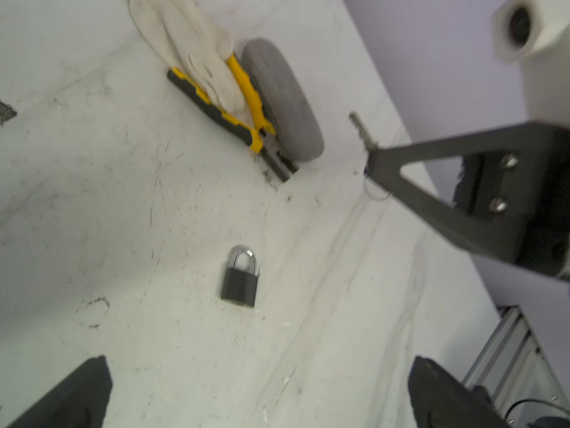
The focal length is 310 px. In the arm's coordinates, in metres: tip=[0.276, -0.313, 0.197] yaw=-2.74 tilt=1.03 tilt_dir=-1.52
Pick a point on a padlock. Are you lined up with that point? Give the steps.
Padlock: at (241, 282)
Spot straight below the gripper: (143, 375)
Error right in the picture ≈ 0.073 m
Error up in the picture ≈ 0.070 m
Picture right, in the arm's axes = (cos(yaw), sin(yaw)) = (cos(-2.74), sin(-2.74)) = (-0.920, -0.391)
Picture up, in the arm's axes = (-sin(yaw), cos(yaw)) = (0.391, -0.920)
Move = error right * picture right + error up * picture up = 0.073 * (-0.920, -0.391) + 0.070 * (0.391, -0.920) = (-0.040, -0.093) m
Goal = tip + move = (0.276, -0.313) + (-0.040, -0.093) = (0.236, -0.406) m
Length of the move = sqrt((-0.040)^2 + (-0.093)^2) = 0.101 m
Lined up (within 0.02 m)? 0.101 >= 0.02, so no
